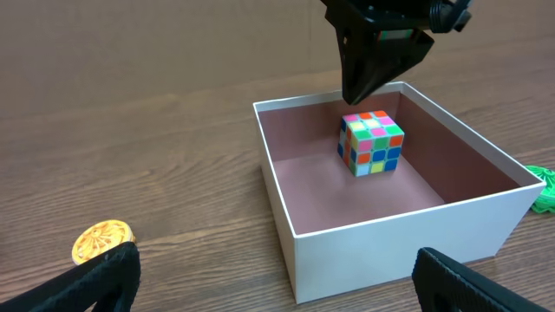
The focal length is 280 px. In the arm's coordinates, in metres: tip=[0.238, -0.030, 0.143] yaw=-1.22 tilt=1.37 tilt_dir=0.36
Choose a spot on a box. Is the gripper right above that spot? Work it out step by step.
Box: pixel (474, 212)
Going straight down, the gripper lands: below the picture
Error right in the picture ≈ 0.138 m
Error up in the picture ≈ 0.080 m
Picture right, in the arm's axes = (cos(yaw), sin(yaw)) = (cos(-1.22), sin(-1.22)) = (0.344, -0.939)
Picture up, in the arm's axes = (-sin(yaw), cos(yaw)) = (0.939, 0.344)
Move = error right × picture right + error up × picture up = 0.138 × (0.344, -0.939) + 0.080 × (0.939, 0.344) = (0.123, -0.102) m
Goal = tip + move = (0.238, -0.030) + (0.123, -0.102) = (0.361, -0.132) m
Length of the move = √(0.123² + (-0.102)²) = 0.160 m
Lined up (within 0.02 m)? 0.160 ≥ 0.02, so no
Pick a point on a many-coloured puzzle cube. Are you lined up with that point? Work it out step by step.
Many-coloured puzzle cube: pixel (370, 135)
Going straight down, the gripper lands: below the picture
Error right in the picture ≈ 0.100 m
Error up in the picture ≈ 0.213 m
Picture right, in the arm's axes = (cos(yaw), sin(yaw)) = (cos(-1.22), sin(-1.22)) = (0.344, -0.939)
Picture up, in the arm's axes = (-sin(yaw), cos(yaw)) = (0.939, 0.344)
Move = error right × picture right + error up × picture up = 0.100 × (0.344, -0.939) + 0.213 × (0.939, 0.344) = (0.234, -0.021) m
Goal = tip + move = (0.238, -0.030) + (0.234, -0.021) = (0.472, -0.051) m
Length of the move = √(0.234² + (-0.021)²) = 0.235 m
Lined up (within 0.02 m)? 0.235 ≥ 0.02, so no
